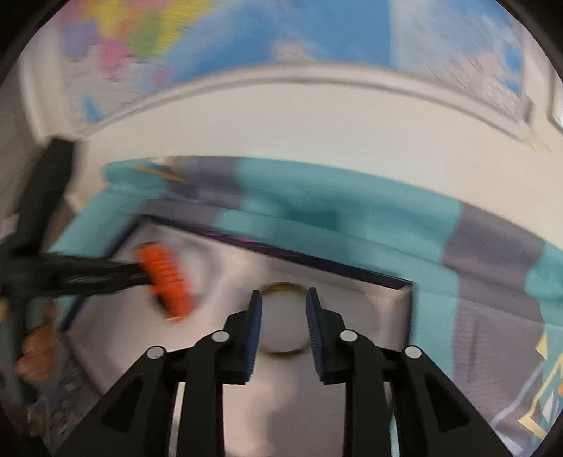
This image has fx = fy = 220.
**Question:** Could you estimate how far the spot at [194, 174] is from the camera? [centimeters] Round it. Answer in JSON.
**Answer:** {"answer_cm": 28}

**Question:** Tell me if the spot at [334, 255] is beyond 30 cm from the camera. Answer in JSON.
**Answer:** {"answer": false}

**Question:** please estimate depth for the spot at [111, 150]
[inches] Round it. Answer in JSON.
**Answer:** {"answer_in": 14}

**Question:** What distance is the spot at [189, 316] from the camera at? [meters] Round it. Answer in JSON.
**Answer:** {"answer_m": 0.17}

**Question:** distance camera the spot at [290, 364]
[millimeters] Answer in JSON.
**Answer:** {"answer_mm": 136}

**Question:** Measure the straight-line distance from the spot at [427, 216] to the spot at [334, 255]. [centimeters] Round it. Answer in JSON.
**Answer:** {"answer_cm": 11}

